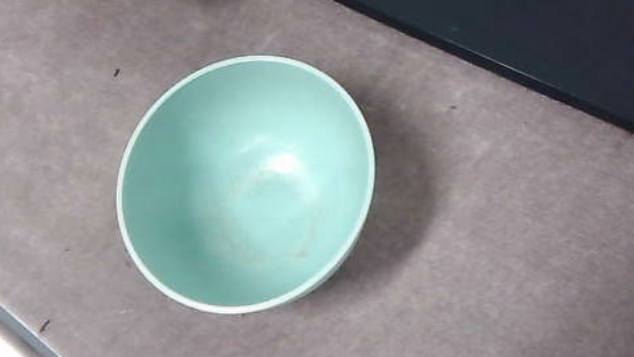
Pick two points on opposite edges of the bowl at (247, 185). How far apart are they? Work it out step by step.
Physical size ≈ 11.6 cm
Edges: (117, 185), (374, 185)
Size in pixels = 374 - 117 = 257 px
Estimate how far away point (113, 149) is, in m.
0.354
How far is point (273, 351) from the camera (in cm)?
30.0
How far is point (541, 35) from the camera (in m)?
0.291
